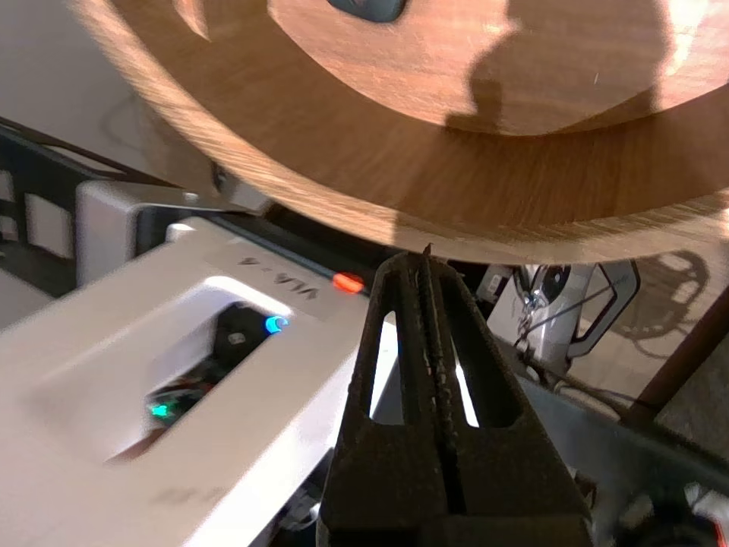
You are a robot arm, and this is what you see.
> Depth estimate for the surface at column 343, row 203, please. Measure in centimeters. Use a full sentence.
Along the camera's viewing axis, the surface at column 343, row 203 is 23.7 centimeters out.
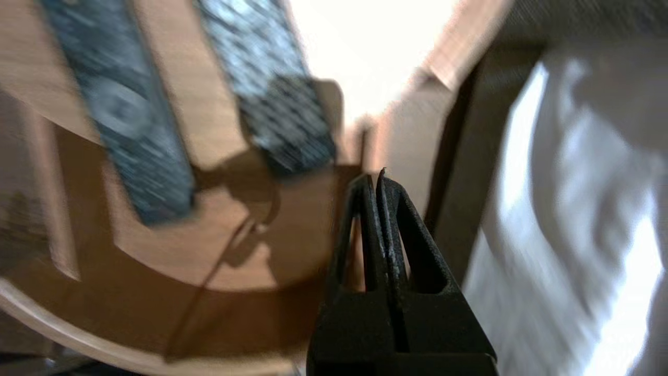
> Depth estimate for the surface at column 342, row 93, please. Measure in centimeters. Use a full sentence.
Along the camera's viewing axis, the surface at column 342, row 93 is 23.2 centimeters out.
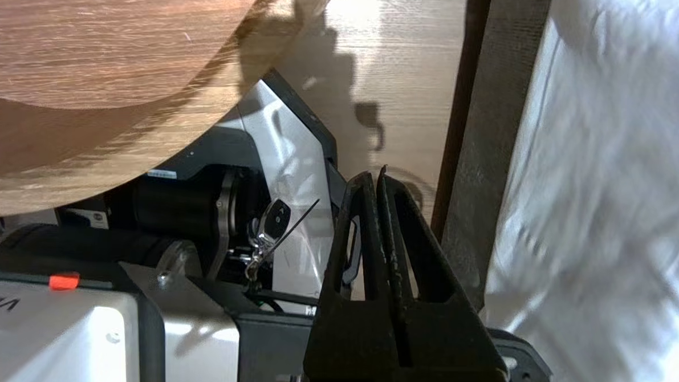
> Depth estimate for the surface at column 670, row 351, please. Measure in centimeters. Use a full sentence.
Along the camera's viewing axis, the surface at column 670, row 351 is 26.3 centimeters out.
